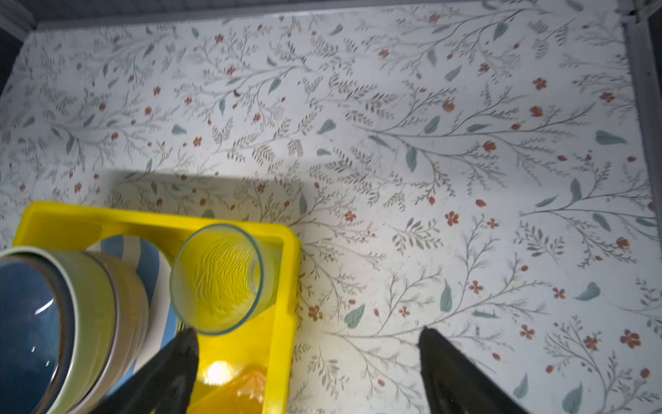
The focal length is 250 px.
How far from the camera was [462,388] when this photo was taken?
0.263 ft

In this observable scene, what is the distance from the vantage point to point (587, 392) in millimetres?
277

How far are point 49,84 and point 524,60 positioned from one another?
860 mm

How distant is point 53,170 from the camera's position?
41.1 centimetres

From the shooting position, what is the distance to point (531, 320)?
0.969 feet

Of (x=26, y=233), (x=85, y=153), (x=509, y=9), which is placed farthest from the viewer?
(x=85, y=153)

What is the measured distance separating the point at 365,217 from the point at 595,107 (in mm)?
316

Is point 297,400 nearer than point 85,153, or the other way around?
point 297,400

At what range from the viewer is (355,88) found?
0.38 meters

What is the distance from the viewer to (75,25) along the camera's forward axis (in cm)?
48.6

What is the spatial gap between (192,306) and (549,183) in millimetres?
417

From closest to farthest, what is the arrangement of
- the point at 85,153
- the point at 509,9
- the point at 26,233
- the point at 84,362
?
the point at 84,362, the point at 26,233, the point at 509,9, the point at 85,153

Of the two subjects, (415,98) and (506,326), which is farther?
(415,98)

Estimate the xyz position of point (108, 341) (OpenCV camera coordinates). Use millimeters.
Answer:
(-211, 120, 218)

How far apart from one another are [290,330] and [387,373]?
146 mm

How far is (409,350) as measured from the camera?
30.0 cm

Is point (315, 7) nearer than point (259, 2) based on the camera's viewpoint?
Yes

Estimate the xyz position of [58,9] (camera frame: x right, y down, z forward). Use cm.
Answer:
(-61.9, -42.0, 49.7)

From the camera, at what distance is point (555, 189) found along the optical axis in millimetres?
322

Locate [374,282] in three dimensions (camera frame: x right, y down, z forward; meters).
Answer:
(0.053, 0.089, 0.320)

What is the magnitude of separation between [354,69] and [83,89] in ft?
1.74

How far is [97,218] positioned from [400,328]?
385mm

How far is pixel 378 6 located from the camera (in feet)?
1.36
